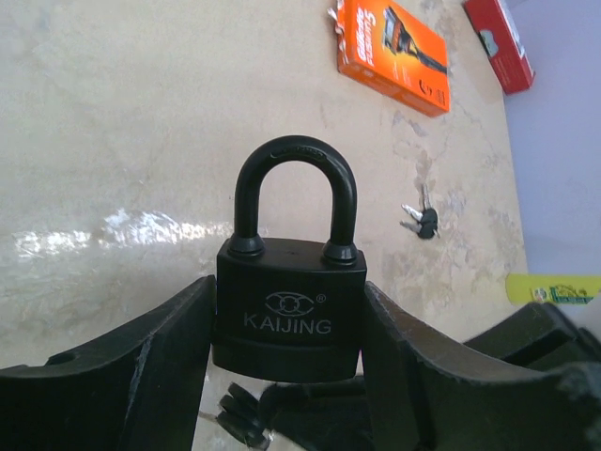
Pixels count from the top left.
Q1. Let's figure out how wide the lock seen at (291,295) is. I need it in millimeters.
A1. My estimate is 50 mm.

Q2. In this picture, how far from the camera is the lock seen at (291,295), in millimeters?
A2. Depth: 121 mm.

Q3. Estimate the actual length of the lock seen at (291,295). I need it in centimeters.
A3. Roughly 8.3 cm.

